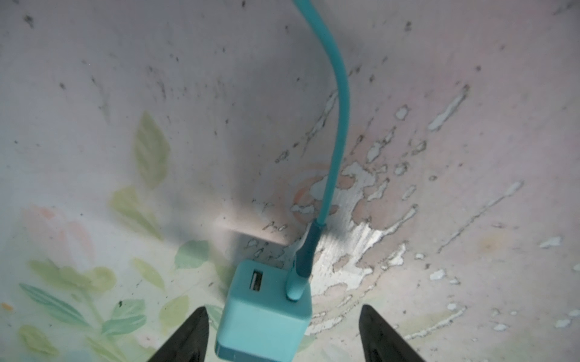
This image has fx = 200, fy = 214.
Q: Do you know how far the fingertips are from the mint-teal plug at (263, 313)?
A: 12 millimeters
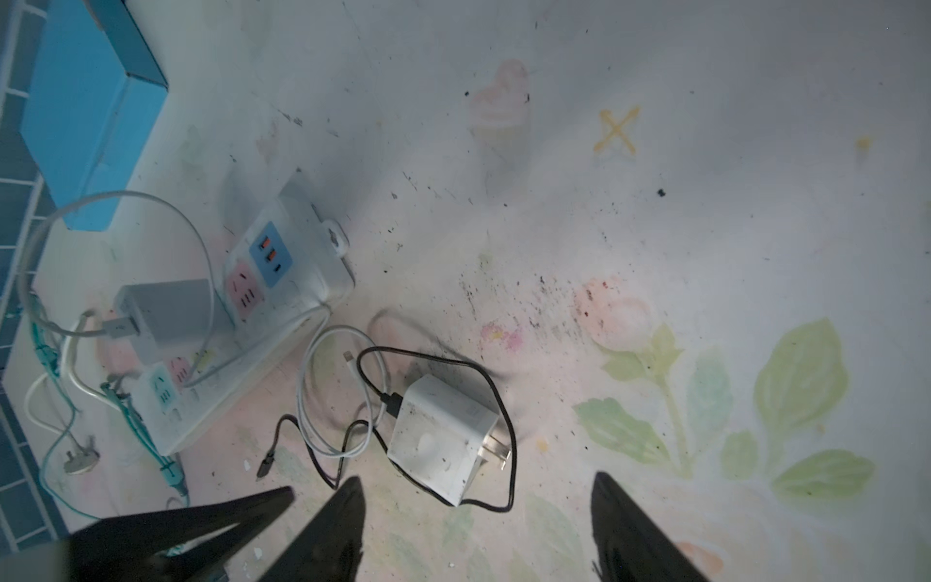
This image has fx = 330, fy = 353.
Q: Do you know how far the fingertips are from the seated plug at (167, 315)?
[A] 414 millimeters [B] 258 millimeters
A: B
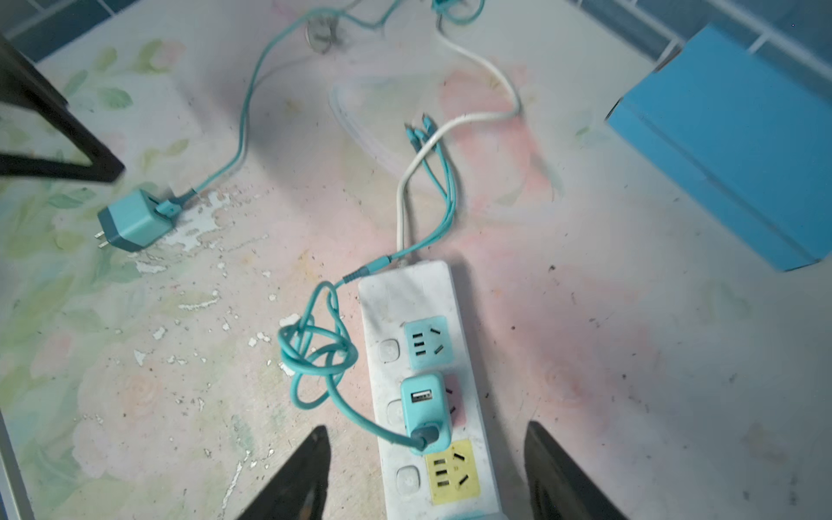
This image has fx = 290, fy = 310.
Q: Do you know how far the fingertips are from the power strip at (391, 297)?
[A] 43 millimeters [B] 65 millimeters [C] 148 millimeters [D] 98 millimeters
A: C
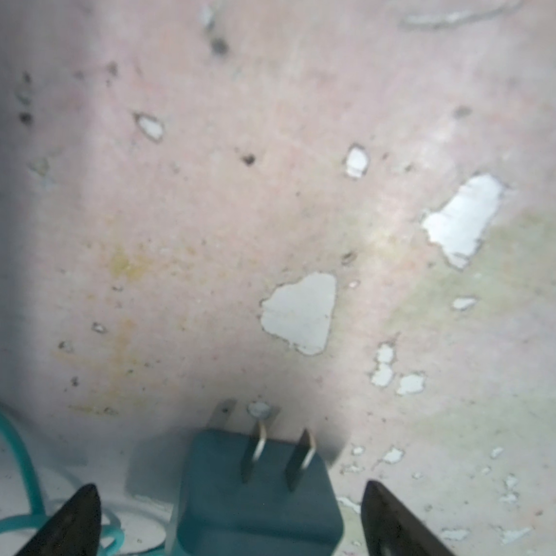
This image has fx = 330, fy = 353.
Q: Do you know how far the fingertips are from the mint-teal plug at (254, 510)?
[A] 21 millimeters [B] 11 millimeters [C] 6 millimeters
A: A
